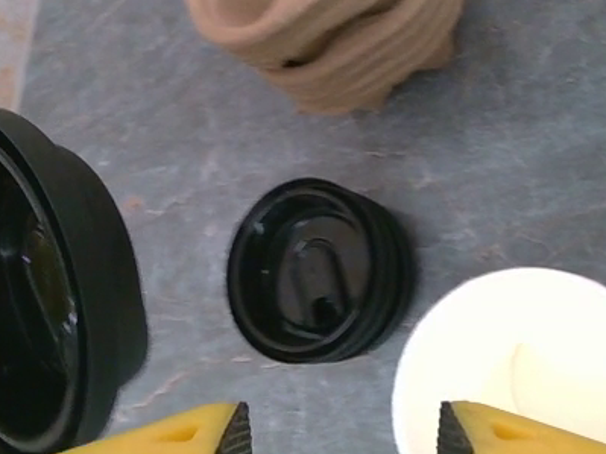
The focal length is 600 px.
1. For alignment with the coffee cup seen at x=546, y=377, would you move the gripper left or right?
Right
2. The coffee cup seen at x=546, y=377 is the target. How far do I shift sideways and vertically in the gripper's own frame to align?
9.4 centimeters right / 11.9 centimeters down
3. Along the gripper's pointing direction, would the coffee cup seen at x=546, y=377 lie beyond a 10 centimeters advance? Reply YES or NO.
YES
